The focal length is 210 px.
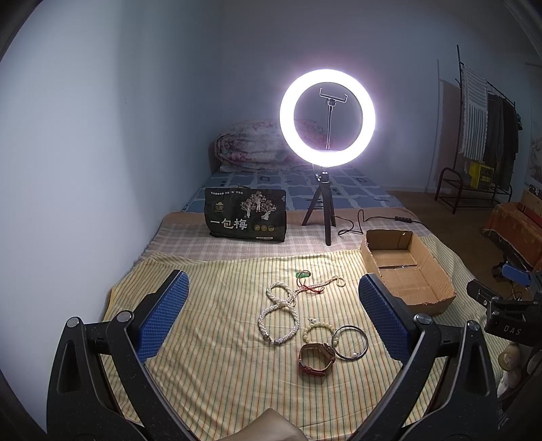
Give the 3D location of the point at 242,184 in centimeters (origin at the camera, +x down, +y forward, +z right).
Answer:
(-15.4, 107.5, -15.0)

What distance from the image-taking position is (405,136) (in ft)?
5.447

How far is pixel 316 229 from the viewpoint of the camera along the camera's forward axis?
64.7 centimetres

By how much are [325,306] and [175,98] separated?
0.882 metres

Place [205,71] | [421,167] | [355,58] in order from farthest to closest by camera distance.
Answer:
[421,167]
[355,58]
[205,71]

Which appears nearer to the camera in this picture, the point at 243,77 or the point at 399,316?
the point at 399,316

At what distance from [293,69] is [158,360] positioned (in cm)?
188.5

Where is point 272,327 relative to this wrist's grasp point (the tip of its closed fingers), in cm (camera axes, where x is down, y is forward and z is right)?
(17.0, 20.9, 0.2)

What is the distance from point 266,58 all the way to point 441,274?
5.877 feet

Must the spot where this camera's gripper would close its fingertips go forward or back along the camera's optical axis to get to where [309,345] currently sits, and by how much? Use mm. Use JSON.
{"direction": "forward", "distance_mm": 158}

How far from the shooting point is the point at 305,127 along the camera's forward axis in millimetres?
1180

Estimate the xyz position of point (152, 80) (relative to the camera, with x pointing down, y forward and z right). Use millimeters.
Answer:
(-436, 500, -391)

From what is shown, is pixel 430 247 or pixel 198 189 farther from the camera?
pixel 198 189

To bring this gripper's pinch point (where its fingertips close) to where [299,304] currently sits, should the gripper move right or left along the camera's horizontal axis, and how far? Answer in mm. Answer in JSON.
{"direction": "right", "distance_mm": 57}

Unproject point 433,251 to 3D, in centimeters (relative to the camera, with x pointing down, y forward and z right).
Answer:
(11.4, 48.4, 48.7)

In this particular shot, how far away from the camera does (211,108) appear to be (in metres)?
1.223

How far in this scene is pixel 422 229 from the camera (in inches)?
24.03

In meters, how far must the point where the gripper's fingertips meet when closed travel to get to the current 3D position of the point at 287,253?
0.416

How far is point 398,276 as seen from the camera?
0.421 meters

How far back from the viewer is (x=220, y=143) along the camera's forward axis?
1.183 meters

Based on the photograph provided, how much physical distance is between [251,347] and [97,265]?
365 mm

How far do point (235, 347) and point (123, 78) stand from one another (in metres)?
0.669

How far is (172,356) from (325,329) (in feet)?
0.899

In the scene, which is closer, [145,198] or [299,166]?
[145,198]

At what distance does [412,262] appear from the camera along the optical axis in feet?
1.500

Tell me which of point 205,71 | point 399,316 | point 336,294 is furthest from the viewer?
point 205,71

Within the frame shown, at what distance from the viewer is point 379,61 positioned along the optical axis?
1337 mm
